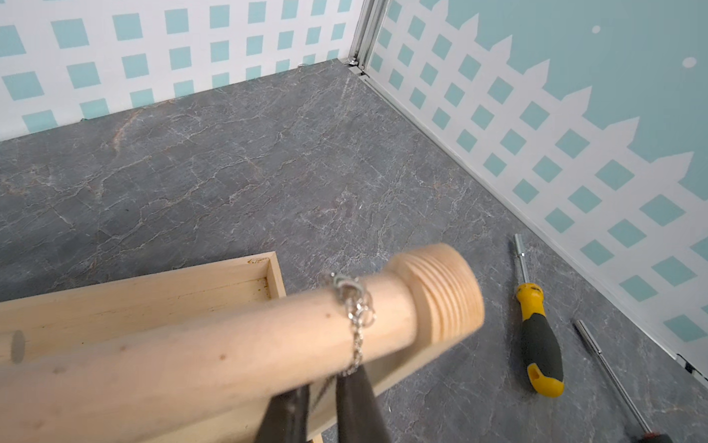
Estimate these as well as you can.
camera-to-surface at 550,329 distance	39 cm
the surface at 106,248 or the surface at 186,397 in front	the surface at 186,397
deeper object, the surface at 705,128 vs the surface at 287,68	the surface at 287,68
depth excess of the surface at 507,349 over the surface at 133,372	33 cm
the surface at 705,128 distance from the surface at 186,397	55 cm
